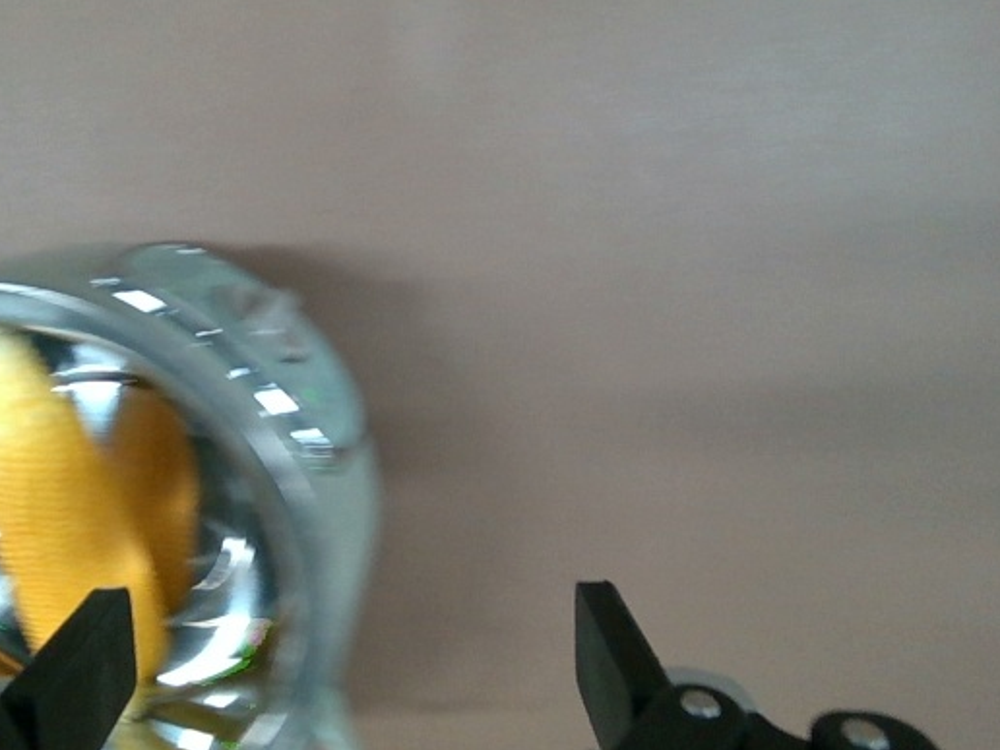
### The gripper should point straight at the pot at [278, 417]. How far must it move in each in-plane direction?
3.2 centimetres to the left; 1.7 centimetres up

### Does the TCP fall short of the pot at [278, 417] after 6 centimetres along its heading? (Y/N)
Y

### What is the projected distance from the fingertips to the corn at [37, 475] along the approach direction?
About 9.2 centimetres

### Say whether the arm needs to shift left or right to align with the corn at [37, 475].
Left

